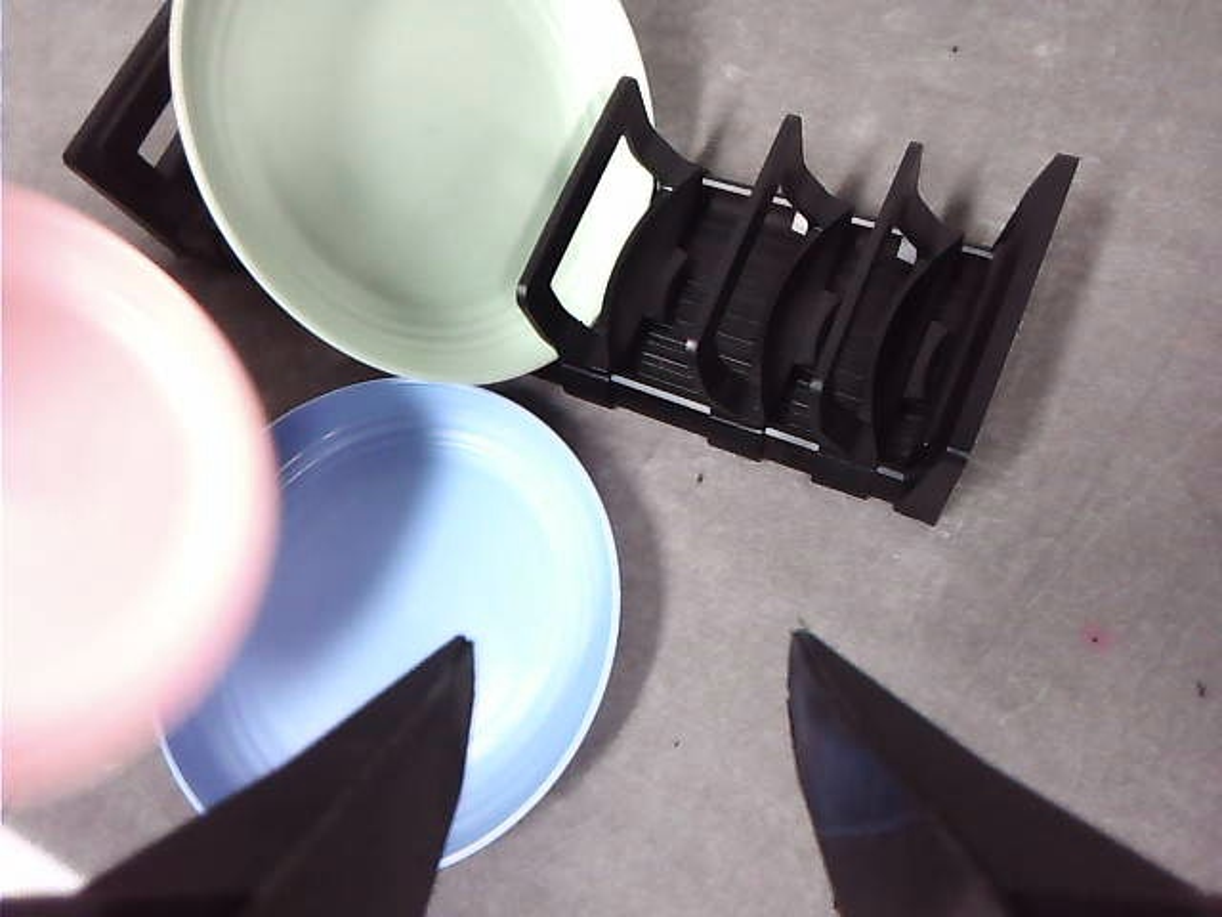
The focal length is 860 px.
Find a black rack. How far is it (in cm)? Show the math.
Location: (829, 342)
Opposite edges: (568, 183), (1010, 343)
Span in pixels = sqrt((1010 - 568)^2 + (343 - 183)^2) = 470 px
Physical span ≈ 16.8 cm
Distance = focal length * physical span / span in pixels = 860 * 16.8 / 470 = 30.7 cm
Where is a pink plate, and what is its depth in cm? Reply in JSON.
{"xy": [138, 447], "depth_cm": 30.3}
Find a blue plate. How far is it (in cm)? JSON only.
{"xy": [443, 516], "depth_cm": 37.4}
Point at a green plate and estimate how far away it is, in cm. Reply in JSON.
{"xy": [384, 148], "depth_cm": 34.3}
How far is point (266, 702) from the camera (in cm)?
35.6
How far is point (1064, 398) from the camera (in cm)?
35.0
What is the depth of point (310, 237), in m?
0.32
